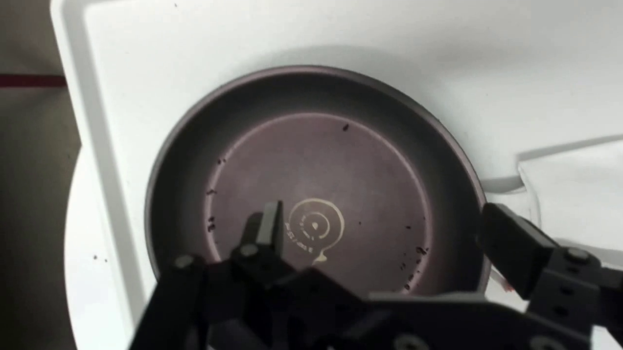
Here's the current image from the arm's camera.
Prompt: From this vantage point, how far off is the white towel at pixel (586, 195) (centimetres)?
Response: 32

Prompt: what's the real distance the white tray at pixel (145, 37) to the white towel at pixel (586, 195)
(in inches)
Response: 17

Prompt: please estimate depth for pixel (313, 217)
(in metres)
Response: 0.37

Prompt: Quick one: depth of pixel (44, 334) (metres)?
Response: 1.46

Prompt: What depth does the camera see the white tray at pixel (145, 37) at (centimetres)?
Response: 36

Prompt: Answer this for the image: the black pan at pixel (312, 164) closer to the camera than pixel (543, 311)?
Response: no

